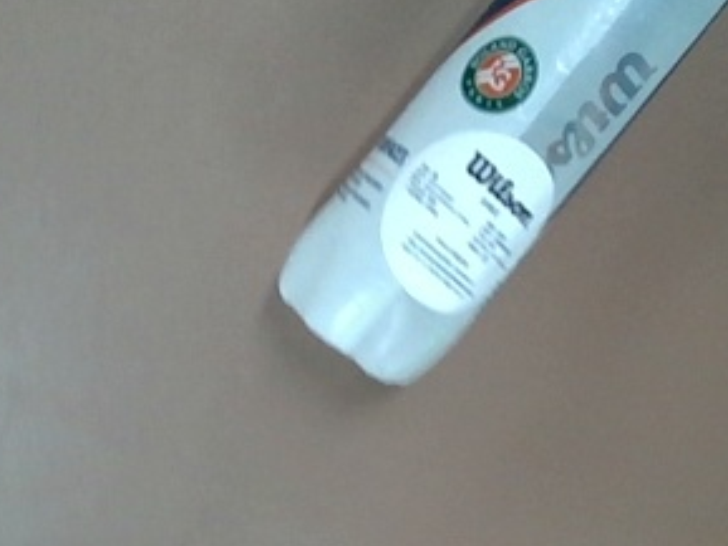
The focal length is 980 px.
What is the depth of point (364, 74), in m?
0.416
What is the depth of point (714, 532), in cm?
50.6
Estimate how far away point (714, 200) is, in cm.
46.1
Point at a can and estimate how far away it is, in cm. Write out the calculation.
Location: (432, 222)
Edges: (444, 63), (582, 176)
Size in pixels = sqrt((582 - 444)^2 + (176 - 63)^2) = 178 px
True size: about 6.8 cm
Depth = focal length * true size / size in pixels = 980 * 6.8 / 178 = 37.4 cm
